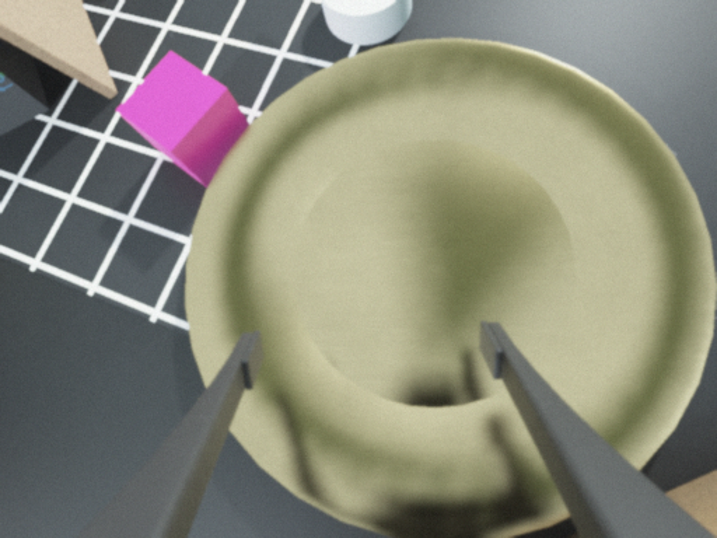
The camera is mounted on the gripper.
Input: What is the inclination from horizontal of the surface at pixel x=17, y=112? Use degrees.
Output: About 90 deg
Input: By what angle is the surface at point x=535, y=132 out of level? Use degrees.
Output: About 18 deg
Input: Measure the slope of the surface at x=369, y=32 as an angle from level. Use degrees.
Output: About 90 deg
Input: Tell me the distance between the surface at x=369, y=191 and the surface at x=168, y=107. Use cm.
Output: About 10.4 cm
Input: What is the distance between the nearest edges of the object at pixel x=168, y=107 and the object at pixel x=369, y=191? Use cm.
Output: About 0.6 cm
